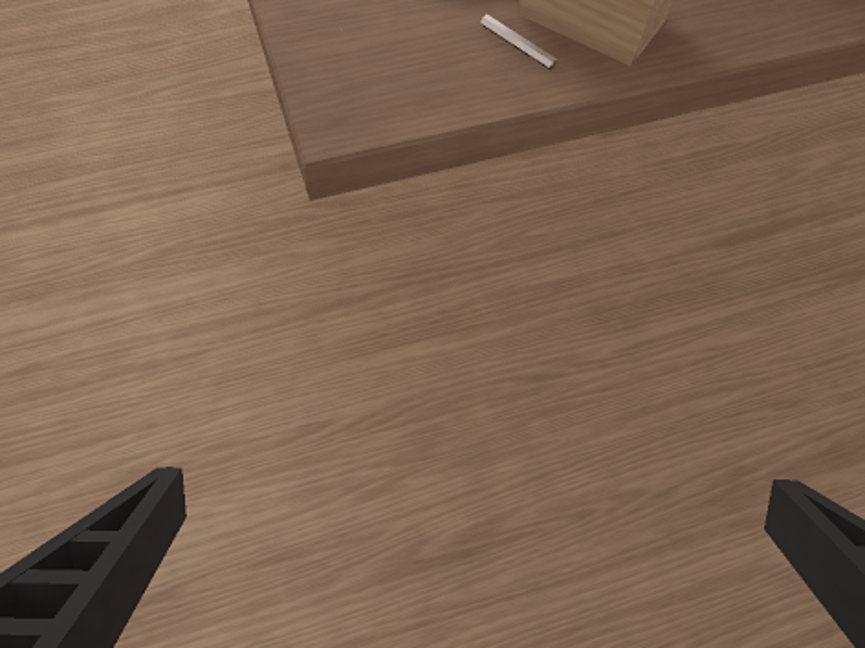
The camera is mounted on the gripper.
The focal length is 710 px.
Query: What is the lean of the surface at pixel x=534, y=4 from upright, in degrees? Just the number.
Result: 0
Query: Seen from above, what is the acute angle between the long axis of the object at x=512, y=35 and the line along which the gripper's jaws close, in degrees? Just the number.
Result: 43
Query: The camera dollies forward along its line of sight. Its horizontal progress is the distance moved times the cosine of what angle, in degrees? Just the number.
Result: 62
